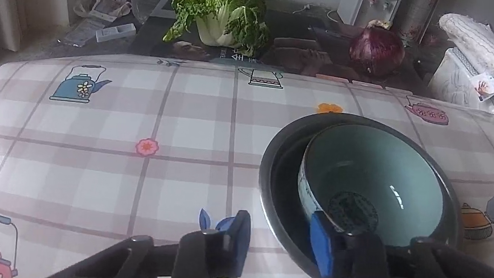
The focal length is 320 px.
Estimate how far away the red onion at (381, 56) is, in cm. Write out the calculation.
True size ≈ 8.3 cm
Opposite edges: (358, 36), (395, 69)
Size in pixels = √((395 - 358)² + (69 - 36)²) = 50 px
Distance from the camera = focal length · true size / size in pixels = 320 · 8.3 / 50 = 53.1 cm
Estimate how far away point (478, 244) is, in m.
0.267
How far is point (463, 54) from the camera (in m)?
0.653
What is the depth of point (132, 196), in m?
0.230
